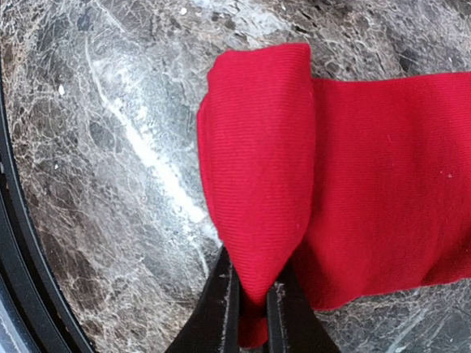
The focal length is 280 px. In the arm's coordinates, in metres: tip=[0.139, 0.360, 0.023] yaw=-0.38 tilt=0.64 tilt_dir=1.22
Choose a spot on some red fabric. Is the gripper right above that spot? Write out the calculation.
Red fabric: at (381, 182)
Going straight down, the gripper lands at: (251, 258)
Error right in the picture ≈ 0.043 m
Error up in the picture ≈ 0.022 m
Picture right, in the arm's axes = (cos(yaw), sin(yaw)) = (cos(-0.38), sin(-0.38)) = (0.929, -0.371)
Picture up, in the arm's axes = (-sin(yaw), cos(yaw)) = (0.371, 0.929)
Move = error right × picture right + error up × picture up = 0.043 × (0.929, -0.371) + 0.022 × (0.371, 0.929) = (0.048, 0.004) m
New position = tip + move = (0.139, 0.360) + (0.048, 0.004) = (0.187, 0.364) m
Distance to move = √(0.048² + 0.004²) = 0.048 m
Lined up (within 0.02 m)? 0.048 ≥ 0.02, so no
